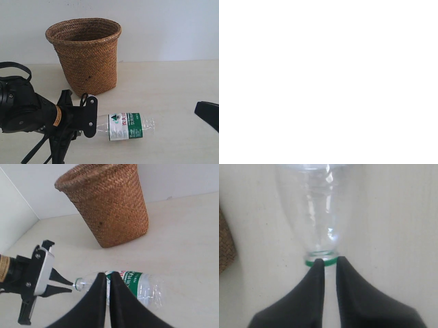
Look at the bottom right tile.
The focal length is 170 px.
A string stretched from the spot at 246,187 to the spot at 421,251 would measure 0.221 meters.
As far as I can tell, the spot at 302,275 is 0.213 meters from the camera.
From the spot at 361,272 to the spot at 302,275 it is 0.076 meters.
